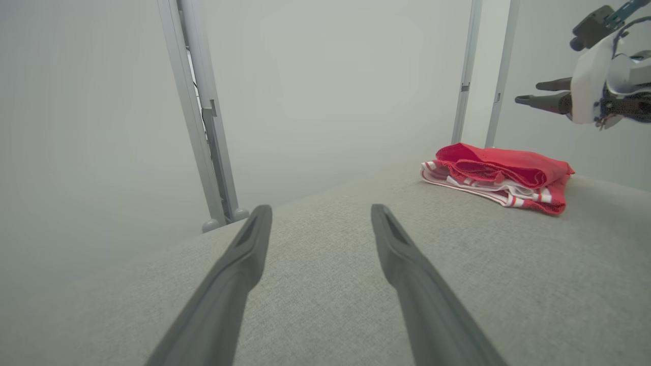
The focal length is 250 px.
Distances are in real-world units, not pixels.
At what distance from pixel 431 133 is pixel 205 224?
85.5 centimetres

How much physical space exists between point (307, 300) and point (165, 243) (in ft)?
1.60

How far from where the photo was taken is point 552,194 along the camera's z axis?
28.2cm

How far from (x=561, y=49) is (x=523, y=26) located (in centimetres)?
15.1

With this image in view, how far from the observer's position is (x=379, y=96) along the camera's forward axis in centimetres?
76.0

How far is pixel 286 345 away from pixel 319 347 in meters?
0.02

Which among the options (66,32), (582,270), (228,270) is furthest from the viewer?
(66,32)

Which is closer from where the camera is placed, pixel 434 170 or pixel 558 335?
pixel 558 335

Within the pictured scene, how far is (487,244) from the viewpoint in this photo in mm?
224

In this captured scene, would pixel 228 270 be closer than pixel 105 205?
Yes

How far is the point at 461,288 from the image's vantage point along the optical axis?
178mm

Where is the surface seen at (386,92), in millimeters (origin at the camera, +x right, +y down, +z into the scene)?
(193, -318, 771)

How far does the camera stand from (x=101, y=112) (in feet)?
1.34

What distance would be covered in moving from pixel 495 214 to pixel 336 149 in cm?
51.0

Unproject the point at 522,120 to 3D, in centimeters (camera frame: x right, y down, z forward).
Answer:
(72.6, -27.4, 89.3)

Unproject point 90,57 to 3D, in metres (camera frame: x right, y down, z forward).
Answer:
(-0.374, -0.221, 0.380)

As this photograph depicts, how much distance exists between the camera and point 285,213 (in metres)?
0.33

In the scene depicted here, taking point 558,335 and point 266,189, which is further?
point 266,189

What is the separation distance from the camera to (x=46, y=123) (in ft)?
1.22

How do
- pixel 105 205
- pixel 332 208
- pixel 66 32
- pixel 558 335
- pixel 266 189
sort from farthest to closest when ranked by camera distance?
pixel 266 189
pixel 105 205
pixel 66 32
pixel 332 208
pixel 558 335

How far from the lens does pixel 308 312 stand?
0.17 m

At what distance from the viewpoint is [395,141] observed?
0.87m

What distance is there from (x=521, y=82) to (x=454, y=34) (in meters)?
0.29
